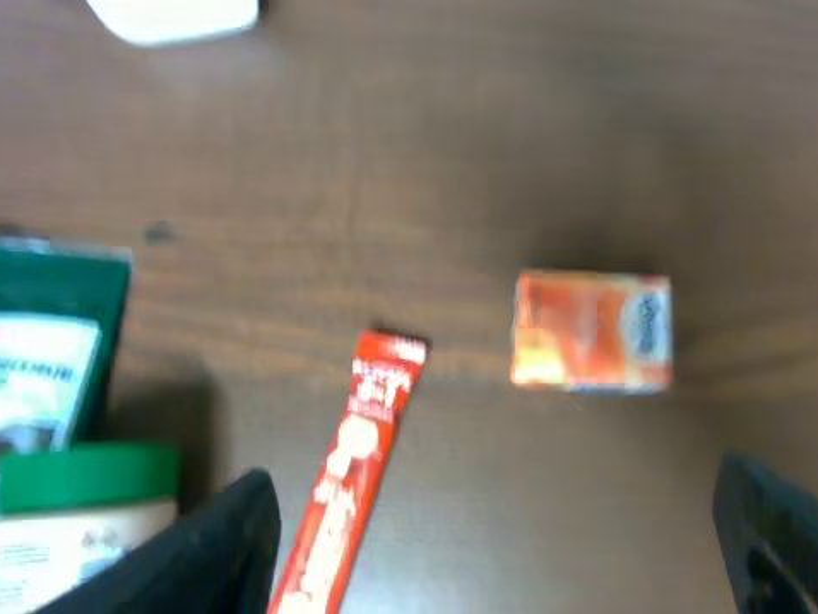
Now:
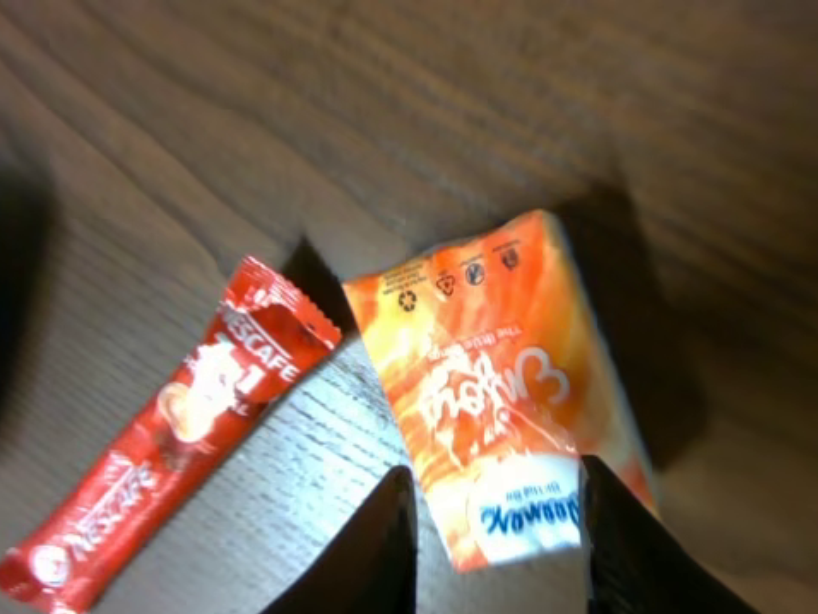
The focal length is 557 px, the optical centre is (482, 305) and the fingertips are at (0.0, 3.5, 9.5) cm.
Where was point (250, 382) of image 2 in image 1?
[389, 399]
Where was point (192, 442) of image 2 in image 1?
[368, 454]
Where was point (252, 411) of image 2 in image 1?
[395, 418]
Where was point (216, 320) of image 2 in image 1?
[355, 375]
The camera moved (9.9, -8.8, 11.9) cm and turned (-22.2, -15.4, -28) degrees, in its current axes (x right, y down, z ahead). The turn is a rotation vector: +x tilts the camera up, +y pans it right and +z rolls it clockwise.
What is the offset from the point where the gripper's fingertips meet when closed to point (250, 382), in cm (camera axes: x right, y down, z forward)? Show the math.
In image 1: (389, 399)
Lens distortion: small
With the camera's turn undone = (389, 399) rotated by (22.2, 15.4, 28) degrees = (555, 169)
Disparity in x = 555 - 250 = 305 px
Pixels from centre = 555 - 482 = 73 px
Depth = (focal length × move right - pixels from centre × move ahead) / disparity = (557 × 9.9 - 73 × 11.9) / 305 = (5514.3 - 868.7) / 305 = 4645.6 / 305 = 15.2 cm
Right of the camera = (x - centre x) × depth / focal length = (250 - 482) × 15.2 / 557 = -6.3 cm
Down from the camera = (y - centre y) × depth / focal length = (382 - 305) × 15.2 / 557 = 2.1 cm
From the fingertips = (right, down, depth) - fingertips = (-6.3, 2.1, 15.2) - (0.0, 3.5, 9.5) = (-6.3, -1.4, 5.7) cm
Between the fingers? no
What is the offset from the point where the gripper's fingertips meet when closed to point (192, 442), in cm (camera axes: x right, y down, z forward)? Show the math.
In image 1: (368, 454)
Lens distortion: small
With the camera's turn undone = (368, 454) rotated by (22.2, 15.4, 28) degrees = (513, 208)
Disparity in x = 513 - 192 = 321 px
Pixels from centre = 513 - 482 = 31 px
Depth = (focal length × move right - pixels from centre × move ahead) / disparity = (557 × 9.9 - 31 × 11.9) / 321 = (5514.3 - 368.9) / 321 = 5145.4 / 321 = 16.0 cm
Right of the camera = (x - centre x) × depth / focal length = (192 - 482) × 16.0 / 557 = -8.3 cm
Down from the camera = (y - centre y) × depth / focal length = (442 - 305) × 16.0 / 557 = 3.9 cm
From the fingertips = (right, down, depth) - fingertips = (-8.3, 3.9, 16.0) - (0.0, 3.5, 9.5) = (-8.3, 0.4, 6.5) cm
Between the fingers? no
